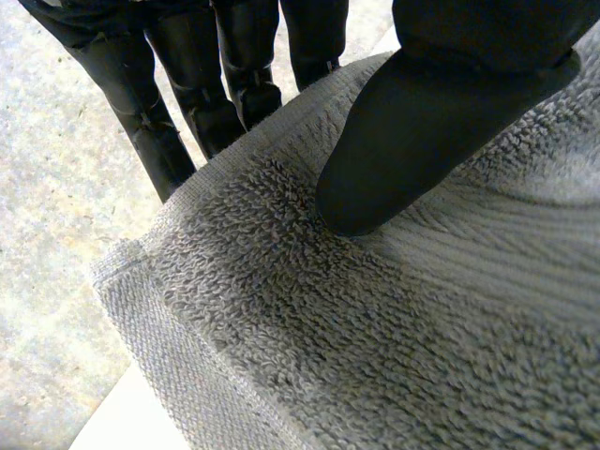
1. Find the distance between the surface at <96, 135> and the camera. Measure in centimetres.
48.7 cm
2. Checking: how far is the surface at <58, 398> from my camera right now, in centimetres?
48.6 cm
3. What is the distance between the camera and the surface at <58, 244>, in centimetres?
47.6 cm
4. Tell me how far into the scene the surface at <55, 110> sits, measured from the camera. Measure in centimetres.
46.7 cm
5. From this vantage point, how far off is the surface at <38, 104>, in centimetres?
45.9 cm
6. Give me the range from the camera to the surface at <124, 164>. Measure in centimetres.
50.3 cm
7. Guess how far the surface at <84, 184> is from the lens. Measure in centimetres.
48.5 cm
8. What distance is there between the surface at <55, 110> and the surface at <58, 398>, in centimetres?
38.0 cm
